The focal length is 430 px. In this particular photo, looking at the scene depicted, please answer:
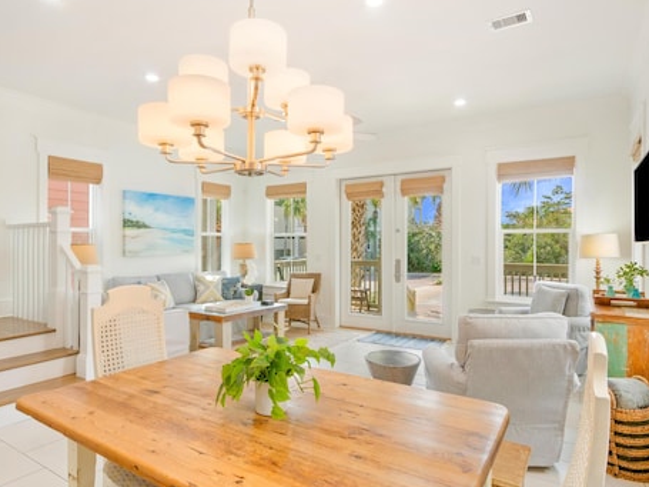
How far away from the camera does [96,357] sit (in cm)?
208

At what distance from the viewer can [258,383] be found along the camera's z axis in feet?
4.68

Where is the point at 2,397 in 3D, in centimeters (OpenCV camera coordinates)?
(-245, 118, 329)

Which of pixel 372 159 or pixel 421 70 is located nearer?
pixel 421 70

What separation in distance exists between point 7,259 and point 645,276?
606 centimetres

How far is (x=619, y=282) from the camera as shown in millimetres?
4590

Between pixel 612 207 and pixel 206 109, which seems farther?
pixel 612 207

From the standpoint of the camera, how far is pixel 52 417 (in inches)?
57.5

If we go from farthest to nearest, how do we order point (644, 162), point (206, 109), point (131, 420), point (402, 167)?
1. point (402, 167)
2. point (644, 162)
3. point (206, 109)
4. point (131, 420)

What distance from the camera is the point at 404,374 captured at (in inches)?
124

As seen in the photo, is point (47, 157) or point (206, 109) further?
point (47, 157)

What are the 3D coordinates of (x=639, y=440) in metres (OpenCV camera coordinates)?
(1.80, 1.12, 2.35)

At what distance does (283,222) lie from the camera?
753cm

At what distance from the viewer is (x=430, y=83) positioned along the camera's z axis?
14.2 ft

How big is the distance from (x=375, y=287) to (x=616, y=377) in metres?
3.84

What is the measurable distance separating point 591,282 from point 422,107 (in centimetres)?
279

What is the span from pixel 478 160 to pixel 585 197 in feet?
4.34

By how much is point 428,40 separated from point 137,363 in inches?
123

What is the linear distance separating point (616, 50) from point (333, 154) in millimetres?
2924

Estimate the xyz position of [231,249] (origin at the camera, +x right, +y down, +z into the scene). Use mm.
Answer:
(-1582, 107, 7363)

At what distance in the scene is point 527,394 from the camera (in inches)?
93.3

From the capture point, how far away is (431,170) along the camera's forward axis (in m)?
5.85

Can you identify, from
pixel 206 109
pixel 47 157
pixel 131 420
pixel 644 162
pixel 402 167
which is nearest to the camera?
pixel 131 420
